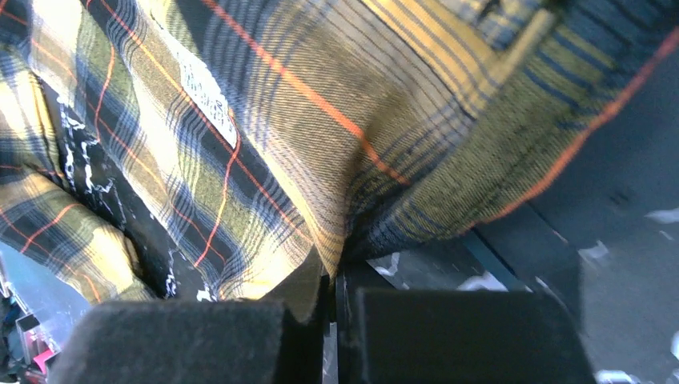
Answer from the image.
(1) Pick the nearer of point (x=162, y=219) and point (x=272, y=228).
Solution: Point (x=272, y=228)
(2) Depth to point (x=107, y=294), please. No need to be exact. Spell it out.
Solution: Three hundred twenty-six millimetres
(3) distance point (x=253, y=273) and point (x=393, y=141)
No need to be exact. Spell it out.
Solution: One hundred forty-two millimetres
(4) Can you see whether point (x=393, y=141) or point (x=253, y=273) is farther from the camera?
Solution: Point (x=253, y=273)
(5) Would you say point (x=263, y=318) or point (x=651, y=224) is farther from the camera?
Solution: Point (x=651, y=224)
